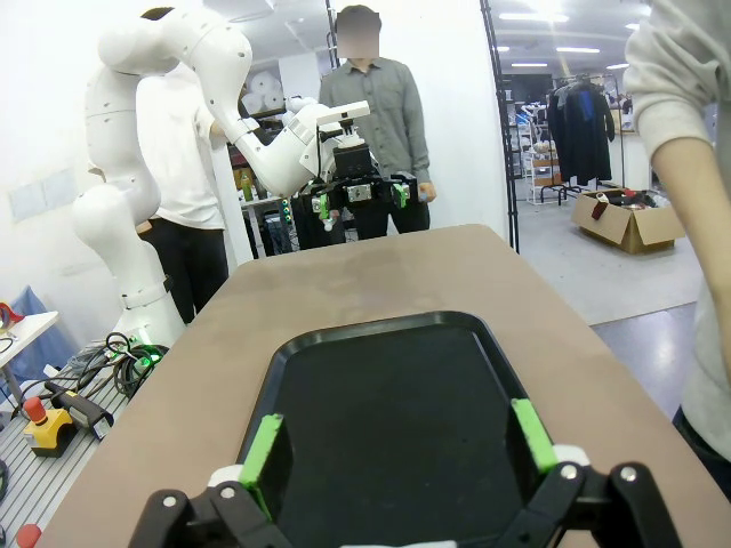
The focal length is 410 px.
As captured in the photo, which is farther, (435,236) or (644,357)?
(644,357)

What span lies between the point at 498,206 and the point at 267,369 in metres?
2.357

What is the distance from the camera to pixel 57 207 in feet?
5.982

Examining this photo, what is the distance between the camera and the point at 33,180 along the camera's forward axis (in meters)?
1.749

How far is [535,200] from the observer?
4.698m

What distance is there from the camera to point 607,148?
3.610m

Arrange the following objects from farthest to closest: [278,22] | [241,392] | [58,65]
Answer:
[278,22]
[58,65]
[241,392]

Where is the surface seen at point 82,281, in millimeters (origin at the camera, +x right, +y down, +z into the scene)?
(-1636, -22, 1991)

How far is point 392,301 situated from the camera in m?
0.624

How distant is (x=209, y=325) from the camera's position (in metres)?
0.651

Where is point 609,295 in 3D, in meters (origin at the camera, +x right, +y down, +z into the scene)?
(1.558, 0.063, 2.306)

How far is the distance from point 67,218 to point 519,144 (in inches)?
202.87

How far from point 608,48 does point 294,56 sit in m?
5.101

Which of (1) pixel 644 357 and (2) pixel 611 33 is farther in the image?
(2) pixel 611 33

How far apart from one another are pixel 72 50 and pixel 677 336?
11.661 ft

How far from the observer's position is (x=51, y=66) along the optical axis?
1519mm

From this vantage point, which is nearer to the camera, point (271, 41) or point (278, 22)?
point (278, 22)

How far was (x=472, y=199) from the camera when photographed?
251.8cm

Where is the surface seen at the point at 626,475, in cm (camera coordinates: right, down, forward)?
(6.8, 4.9, 8.3)

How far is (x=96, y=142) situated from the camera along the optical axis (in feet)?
2.141

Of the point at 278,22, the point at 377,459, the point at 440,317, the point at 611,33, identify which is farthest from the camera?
the point at 611,33

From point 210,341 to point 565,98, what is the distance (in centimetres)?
427.1

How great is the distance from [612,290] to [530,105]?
4.083 metres
